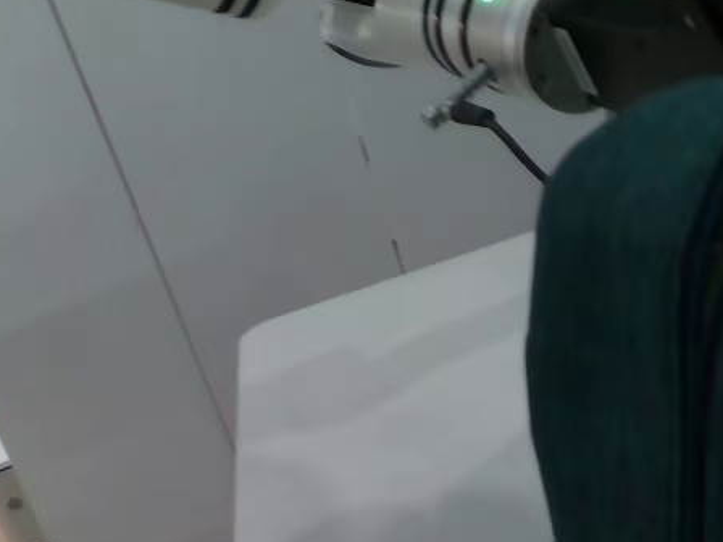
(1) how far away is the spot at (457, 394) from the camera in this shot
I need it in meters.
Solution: 0.57
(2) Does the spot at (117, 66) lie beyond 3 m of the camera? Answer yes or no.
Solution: No.
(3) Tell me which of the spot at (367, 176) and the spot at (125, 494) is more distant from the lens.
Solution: spot at (125, 494)
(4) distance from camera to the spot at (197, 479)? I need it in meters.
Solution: 1.89
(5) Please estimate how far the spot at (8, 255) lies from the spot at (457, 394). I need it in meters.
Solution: 1.30
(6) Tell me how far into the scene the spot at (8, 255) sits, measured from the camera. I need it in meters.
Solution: 1.69
